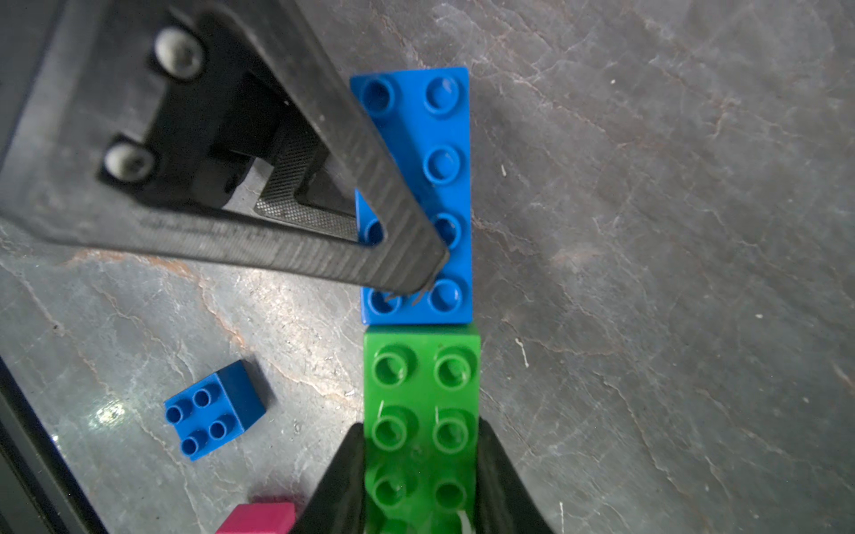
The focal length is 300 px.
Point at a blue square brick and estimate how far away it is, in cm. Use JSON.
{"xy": [212, 412], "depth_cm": 14.9}
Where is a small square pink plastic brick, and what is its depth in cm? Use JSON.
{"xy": [262, 518], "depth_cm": 15.2}
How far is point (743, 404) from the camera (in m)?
0.156
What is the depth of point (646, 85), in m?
0.158
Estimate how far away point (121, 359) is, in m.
0.169
